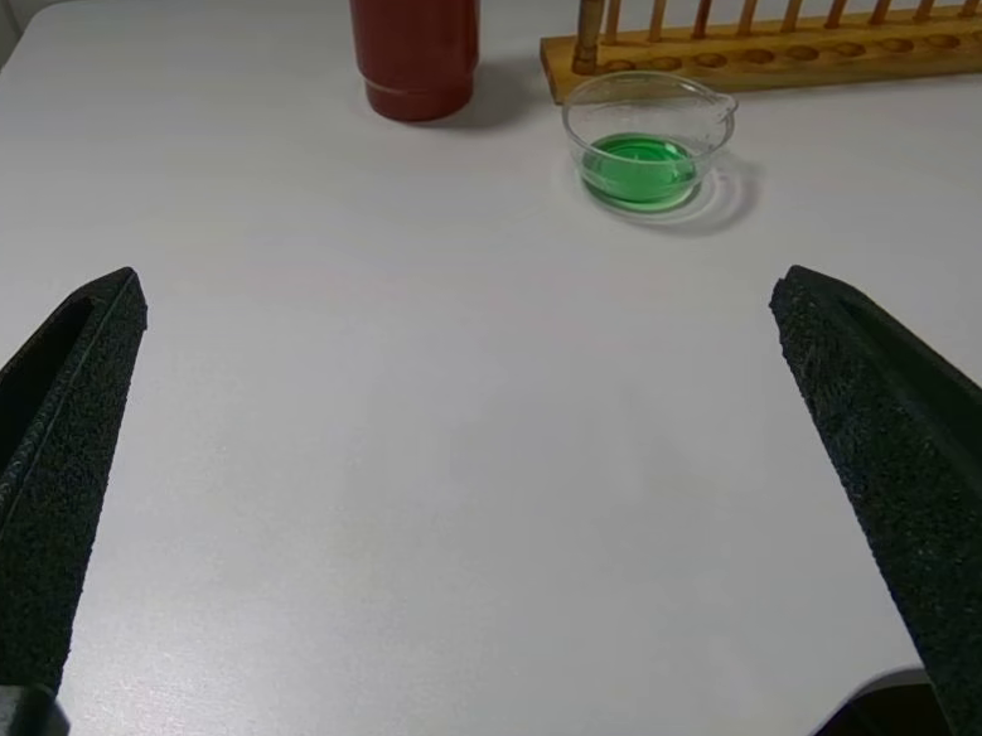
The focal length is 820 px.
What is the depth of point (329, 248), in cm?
43.1
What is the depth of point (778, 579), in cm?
28.9
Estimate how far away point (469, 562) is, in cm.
30.3
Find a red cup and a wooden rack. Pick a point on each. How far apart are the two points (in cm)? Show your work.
Red cup: pixel (392, 19), depth: about 46.2 cm
Wooden rack: pixel (875, 44), depth: about 50.1 cm
Difference in the image plane: about 29.9 cm
Depth difference = 50.1 - 46.2 = 3.9 cm
Straight-line distance = sqrt(difference in the image plane^2 + depth difference^2) = sqrt(29.9^2 + 3.9^2) = 30.2 cm
